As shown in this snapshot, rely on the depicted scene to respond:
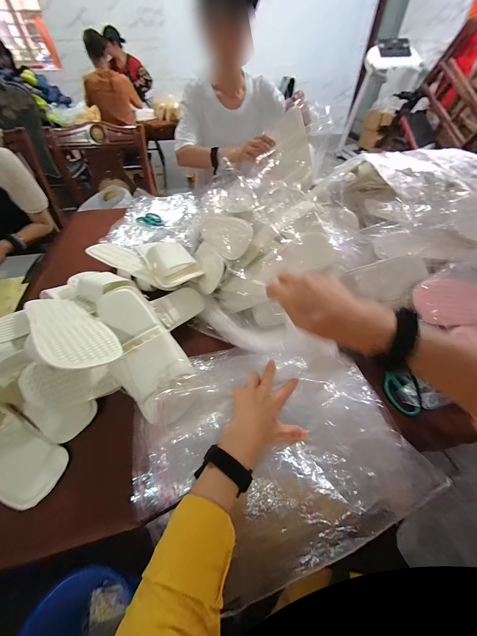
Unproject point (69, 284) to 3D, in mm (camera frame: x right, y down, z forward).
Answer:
(-377, -74, 541)

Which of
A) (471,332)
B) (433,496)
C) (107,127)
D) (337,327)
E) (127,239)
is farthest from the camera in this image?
(107,127)

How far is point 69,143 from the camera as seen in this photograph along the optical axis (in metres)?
1.141

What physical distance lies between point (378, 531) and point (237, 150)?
37.46 inches

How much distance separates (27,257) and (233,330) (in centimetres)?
87.7

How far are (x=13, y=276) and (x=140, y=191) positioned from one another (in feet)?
1.756

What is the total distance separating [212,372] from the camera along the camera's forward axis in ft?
1.505

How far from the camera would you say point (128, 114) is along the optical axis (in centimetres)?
209.4

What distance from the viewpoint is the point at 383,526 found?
320 mm

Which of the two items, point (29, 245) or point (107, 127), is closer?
point (29, 245)

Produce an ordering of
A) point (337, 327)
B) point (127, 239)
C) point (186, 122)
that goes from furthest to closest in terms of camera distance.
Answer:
1. point (186, 122)
2. point (127, 239)
3. point (337, 327)

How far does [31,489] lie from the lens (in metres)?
0.347

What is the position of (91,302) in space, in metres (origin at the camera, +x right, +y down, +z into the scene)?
(-0.323, -0.033, 0.532)

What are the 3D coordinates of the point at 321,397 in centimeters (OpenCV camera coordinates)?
(14.9, 14.2, 43.4)

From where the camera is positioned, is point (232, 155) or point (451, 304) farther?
point (232, 155)

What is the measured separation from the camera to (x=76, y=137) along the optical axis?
113.3cm

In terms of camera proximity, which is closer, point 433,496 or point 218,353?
point 433,496

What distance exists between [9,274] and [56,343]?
719 millimetres

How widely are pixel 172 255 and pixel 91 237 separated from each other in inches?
21.89

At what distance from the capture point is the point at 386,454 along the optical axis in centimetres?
35.3

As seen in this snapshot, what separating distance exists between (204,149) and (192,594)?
40.58 inches

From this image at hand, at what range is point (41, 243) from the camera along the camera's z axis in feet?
3.317

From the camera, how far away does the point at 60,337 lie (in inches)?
14.80
